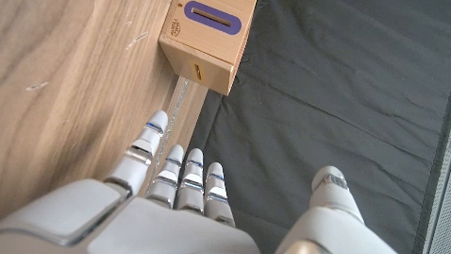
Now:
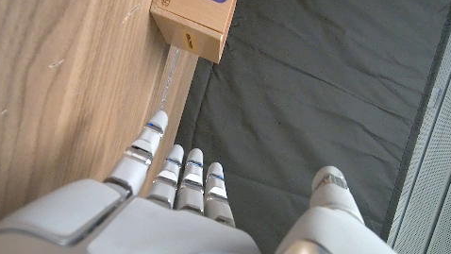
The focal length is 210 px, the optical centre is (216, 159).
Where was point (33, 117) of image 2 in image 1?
out of view
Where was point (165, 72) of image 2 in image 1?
[172, 102]
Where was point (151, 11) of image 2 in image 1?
[159, 41]
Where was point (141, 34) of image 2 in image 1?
[147, 62]
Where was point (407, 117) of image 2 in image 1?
[425, 158]
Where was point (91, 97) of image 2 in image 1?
[83, 125]
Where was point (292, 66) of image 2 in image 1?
[302, 102]
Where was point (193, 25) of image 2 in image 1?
[203, 56]
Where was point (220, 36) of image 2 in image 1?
[230, 67]
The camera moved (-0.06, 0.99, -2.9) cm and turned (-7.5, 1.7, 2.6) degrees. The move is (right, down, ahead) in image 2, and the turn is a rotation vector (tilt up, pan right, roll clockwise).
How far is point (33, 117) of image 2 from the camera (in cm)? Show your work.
Match in image 1: out of view, so can't triangulate
Depth: about 13.3 cm
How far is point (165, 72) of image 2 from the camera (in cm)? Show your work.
Match in image 1: (172, 102)
Lens distortion: small, but non-square pixels can throw off triangulation
Depth: about 36.8 cm
